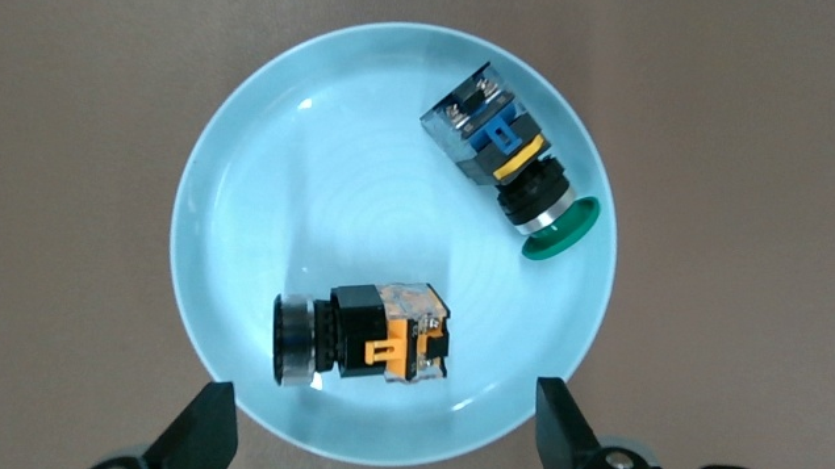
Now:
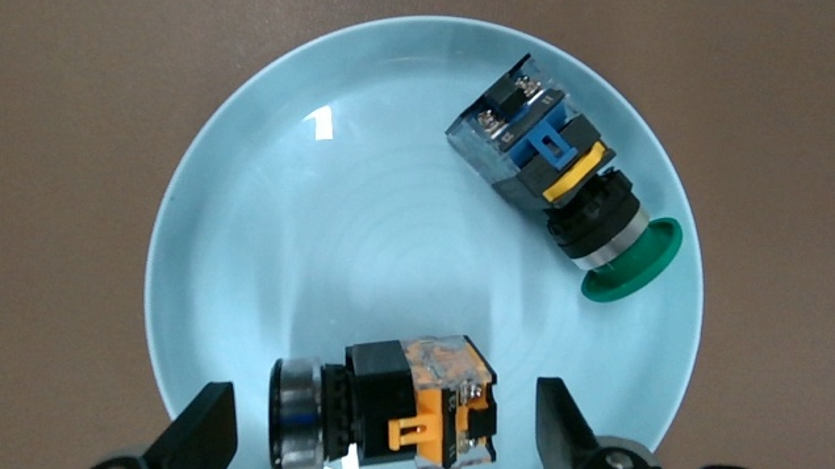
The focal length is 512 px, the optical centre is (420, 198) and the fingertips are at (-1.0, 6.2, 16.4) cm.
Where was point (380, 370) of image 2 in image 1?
[359, 305]
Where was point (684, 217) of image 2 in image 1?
[604, 196]
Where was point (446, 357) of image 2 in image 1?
[412, 298]
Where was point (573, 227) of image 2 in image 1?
[516, 200]
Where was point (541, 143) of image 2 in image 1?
[494, 134]
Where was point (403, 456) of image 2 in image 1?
[375, 369]
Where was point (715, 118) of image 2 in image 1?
[638, 117]
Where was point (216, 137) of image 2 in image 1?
[231, 113]
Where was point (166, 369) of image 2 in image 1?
[187, 301]
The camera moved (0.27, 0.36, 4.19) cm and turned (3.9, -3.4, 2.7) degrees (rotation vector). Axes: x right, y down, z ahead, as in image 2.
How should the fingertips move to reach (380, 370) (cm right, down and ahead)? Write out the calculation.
Same point in image 1: (359, 305)
Lens distortion: small
With the camera's turn undone = (359, 305) rotated by (-3.9, 3.4, -2.7) degrees = (395, 343)
Parallax in y = 343 − 370 = -27 px
Pixels from centre = 343 − 198 = 145 px
Depth = (focal length × move down − pixels from centre × move ahead) ÷ parallax = (512 × 0.36 − 145 × 4.19) ÷ (-27) = (184.32 − 607.55) ÷ (-27) = -423.23 ÷ (-27) = 15.7 cm
Right of the camera = (x − centre x) × depth ÷ focal length = (380 − 420) × 15.7 ÷ 512 = -1.2 cm
Down from the camera = (y − centre y) × depth ÷ focal length = (370 − 198) × 15.7 ÷ 512 = 5.3 cm
Offset = (right, down, depth) − fingertips = (-1.2, 5.3, 15.7) − (-1.0, 6.2, 16.4) = (-0.2, -0.9, -0.7) cm
If I closed now, would that point be between the fingertips? yes
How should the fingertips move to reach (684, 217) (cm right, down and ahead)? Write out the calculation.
Same point in image 1: (604, 196)
Lens distortion: small
With the camera's turn undone = (604, 196) rotated by (-3.9, 3.4, -2.7) degrees = (640, 222)
Parallax in x = 640 − 684 = -44 px
Pixels from centre = 640 − 420 = 220 px
Depth = (focal length × move right − pixels from centre × move ahead) ÷ parallax = (512 × 0.27 − 220 × 4.19) ÷ (-44) = (138.24 − 921.8) ÷ (-44) = -783.56 ÷ (-44) = 17.8 cm
Right of the camera = (x − centre x) × depth ÷ focal length = (684 − 420) × 17.8 ÷ 512 = 9.2 cm
Down from the camera = (y − centre y) × depth ÷ focal length = (217 − 198) × 17.8 ÷ 512 = 0.7 cm
Offset = (right, down, depth) − fingertips = (9.2, 0.7, 17.8) − (-1.0, 6.2, 16.4) = (10.2, -5.5, 1.4) cm
If I closed now, would that point be between the fingertips? no
